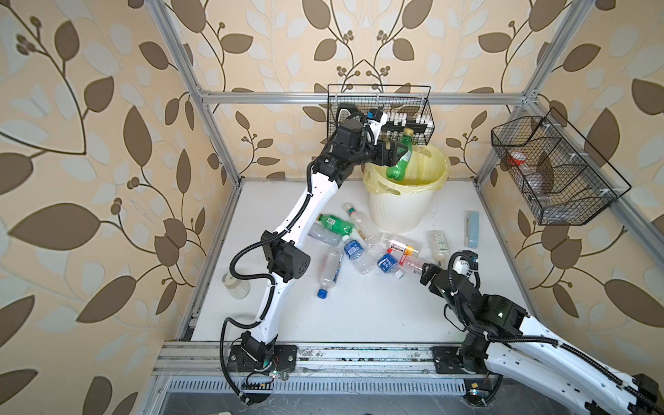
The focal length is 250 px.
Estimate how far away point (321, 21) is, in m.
0.766
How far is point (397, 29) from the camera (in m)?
0.779
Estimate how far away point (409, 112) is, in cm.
96.4
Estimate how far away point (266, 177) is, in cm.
126.8
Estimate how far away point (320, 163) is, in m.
0.614
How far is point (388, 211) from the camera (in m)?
0.930
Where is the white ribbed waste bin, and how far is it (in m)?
(401, 210), 0.916 m
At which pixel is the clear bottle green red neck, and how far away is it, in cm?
(361, 224), 102.6 cm
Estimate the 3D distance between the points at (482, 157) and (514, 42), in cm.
47.1
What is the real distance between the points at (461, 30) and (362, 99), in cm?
35.6
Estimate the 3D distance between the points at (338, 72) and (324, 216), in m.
0.536
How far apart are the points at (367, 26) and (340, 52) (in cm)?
10.8
